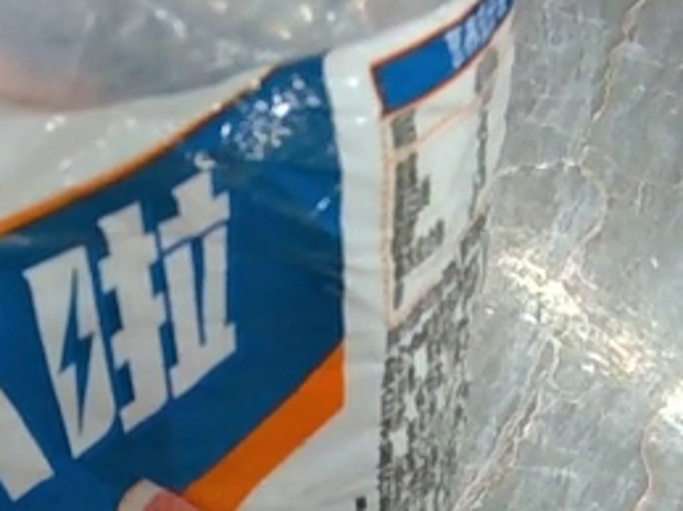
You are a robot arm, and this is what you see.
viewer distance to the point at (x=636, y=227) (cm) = 31.8
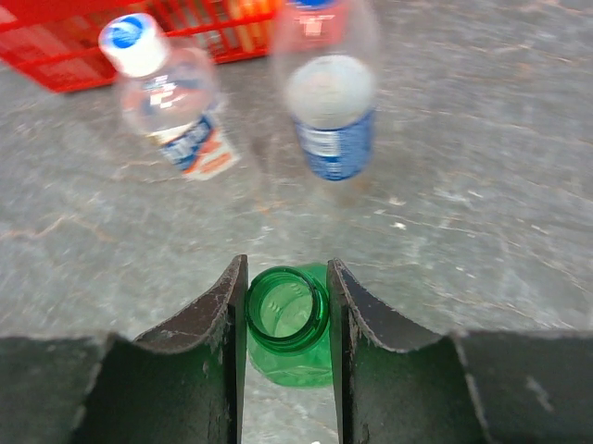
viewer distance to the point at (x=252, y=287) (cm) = 13.4
